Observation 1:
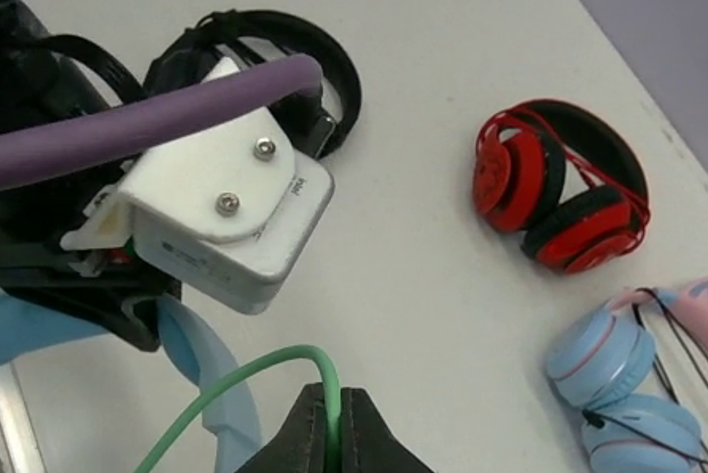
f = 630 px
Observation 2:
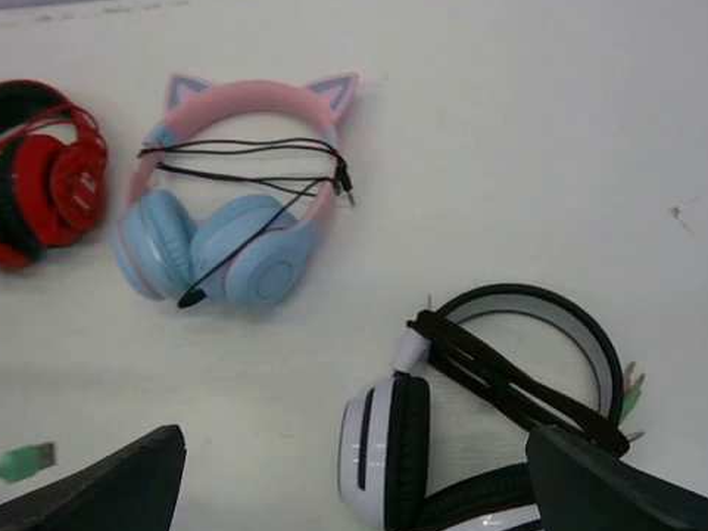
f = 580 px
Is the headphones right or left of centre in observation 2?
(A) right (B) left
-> (B) left
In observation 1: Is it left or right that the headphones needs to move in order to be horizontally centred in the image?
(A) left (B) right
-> (A) left
